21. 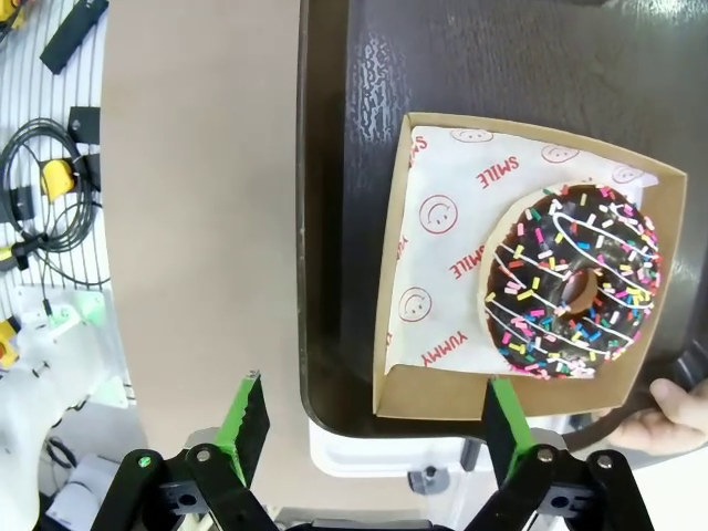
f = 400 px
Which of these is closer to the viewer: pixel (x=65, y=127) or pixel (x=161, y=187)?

Pixel (x=161, y=187).

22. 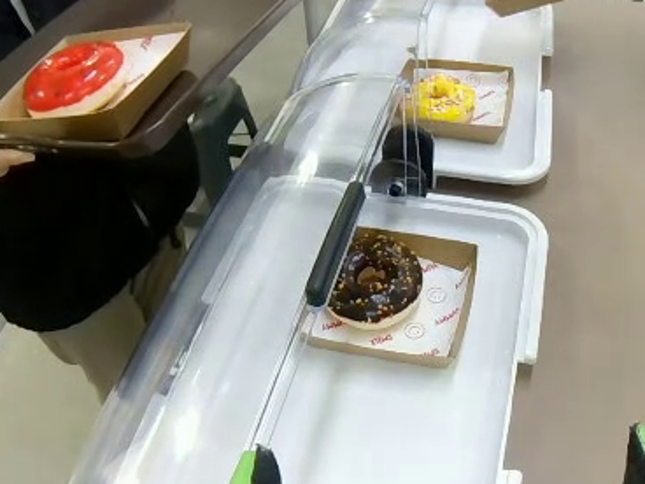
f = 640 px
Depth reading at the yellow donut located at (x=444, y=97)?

0.745 m.

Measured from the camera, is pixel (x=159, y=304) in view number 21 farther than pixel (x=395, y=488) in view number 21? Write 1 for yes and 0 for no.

0

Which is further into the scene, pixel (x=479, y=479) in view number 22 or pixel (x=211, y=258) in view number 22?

Pixel (x=211, y=258) in view number 22.

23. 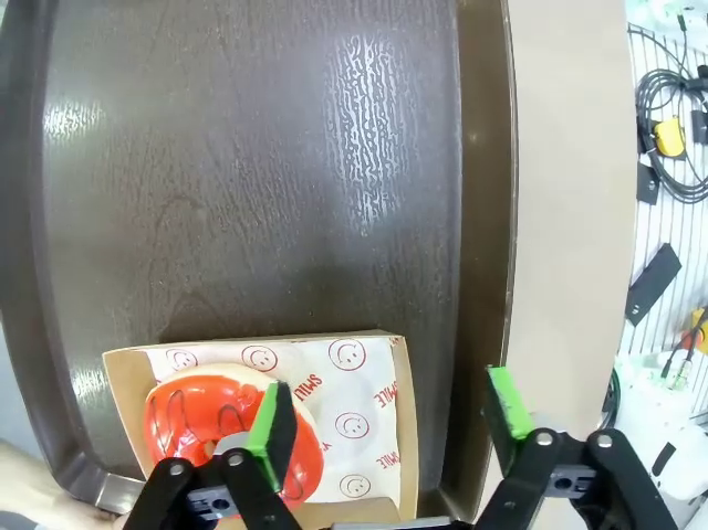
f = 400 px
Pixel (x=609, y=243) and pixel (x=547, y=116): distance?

0.166 m.

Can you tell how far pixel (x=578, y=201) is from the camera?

0.397 m.

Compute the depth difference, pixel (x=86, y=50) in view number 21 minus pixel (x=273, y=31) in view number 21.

0.117 m.

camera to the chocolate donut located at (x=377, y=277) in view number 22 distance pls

0.561 m.

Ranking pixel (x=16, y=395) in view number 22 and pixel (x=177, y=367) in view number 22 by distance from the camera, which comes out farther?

Pixel (x=16, y=395) in view number 22.

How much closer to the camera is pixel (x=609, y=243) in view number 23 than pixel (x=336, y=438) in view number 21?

0.090 m.

